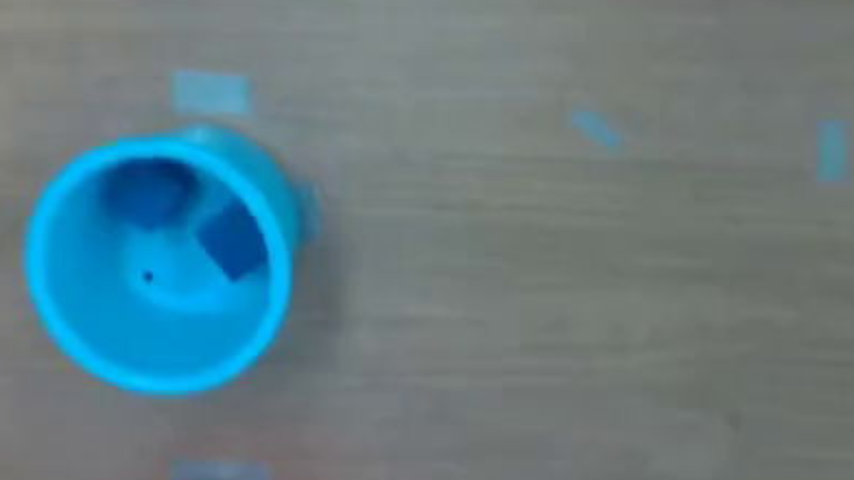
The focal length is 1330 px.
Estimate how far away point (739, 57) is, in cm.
53.1
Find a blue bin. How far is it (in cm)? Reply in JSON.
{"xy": [162, 310], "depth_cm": 56.9}
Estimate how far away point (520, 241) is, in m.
0.559
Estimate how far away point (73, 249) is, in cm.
52.6
